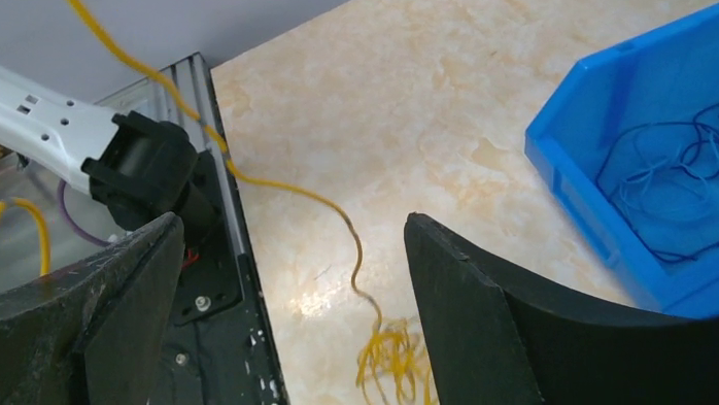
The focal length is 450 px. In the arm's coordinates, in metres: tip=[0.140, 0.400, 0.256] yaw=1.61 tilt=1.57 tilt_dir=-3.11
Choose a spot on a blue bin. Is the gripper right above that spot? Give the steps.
Blue bin: at (637, 129)
Where the gripper would land: (404, 392)
Error right in the image ≈ 0.221 m
Error up in the image ≈ 0.172 m
Image right, in the arm's axes = (cos(yaw), sin(yaw)) = (cos(1.61), sin(1.61)) = (-0.039, 0.999)
Image up, in the arm's axes = (-sin(yaw), cos(yaw)) = (-0.999, -0.039)
Move = error right × image right + error up × image up = 0.221 × (-0.039, 0.999) + 0.172 × (-0.999, -0.039) = (-0.180, 0.214) m
Target = tip + move = (0.140, 0.400) + (-0.180, 0.214) = (-0.040, 0.614) m
Length of the move = √((-0.180)² + 0.214²) = 0.280 m
Lined up (within 0.02 m)? 0.280 ≥ 0.02, so no
